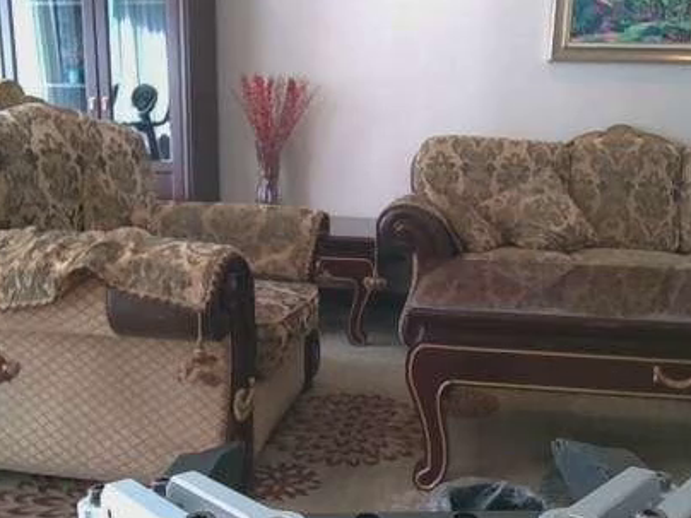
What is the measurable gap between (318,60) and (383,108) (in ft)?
1.434

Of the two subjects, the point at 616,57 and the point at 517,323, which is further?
the point at 616,57

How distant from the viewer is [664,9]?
3.384 m

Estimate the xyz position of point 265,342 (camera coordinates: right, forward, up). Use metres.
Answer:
(-0.213, 1.809, -0.227)

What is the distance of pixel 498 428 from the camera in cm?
219.8

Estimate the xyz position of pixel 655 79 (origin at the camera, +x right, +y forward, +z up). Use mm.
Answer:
(1592, 3449, 919)

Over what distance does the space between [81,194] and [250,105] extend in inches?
67.80

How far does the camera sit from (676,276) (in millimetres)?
2216

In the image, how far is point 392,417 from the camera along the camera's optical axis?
2.265m

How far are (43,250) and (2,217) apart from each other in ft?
0.805

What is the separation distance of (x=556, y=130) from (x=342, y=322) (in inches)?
59.68

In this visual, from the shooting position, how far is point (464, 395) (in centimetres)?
248.0

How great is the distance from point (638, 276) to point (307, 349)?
1164 mm

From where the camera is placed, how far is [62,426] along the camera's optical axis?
66.18 inches

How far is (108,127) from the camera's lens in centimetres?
226.8

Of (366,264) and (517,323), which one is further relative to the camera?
(366,264)

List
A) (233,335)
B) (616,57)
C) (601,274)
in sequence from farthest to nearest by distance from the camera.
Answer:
(616,57) → (601,274) → (233,335)

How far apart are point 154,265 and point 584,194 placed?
8.021ft

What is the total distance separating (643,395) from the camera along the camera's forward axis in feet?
5.425

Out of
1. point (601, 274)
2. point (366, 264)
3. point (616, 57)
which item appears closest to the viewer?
point (601, 274)

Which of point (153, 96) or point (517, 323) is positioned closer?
point (517, 323)

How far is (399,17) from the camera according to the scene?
142.50 inches

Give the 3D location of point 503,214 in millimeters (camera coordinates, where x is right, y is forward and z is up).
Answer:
(743, 3163, 205)
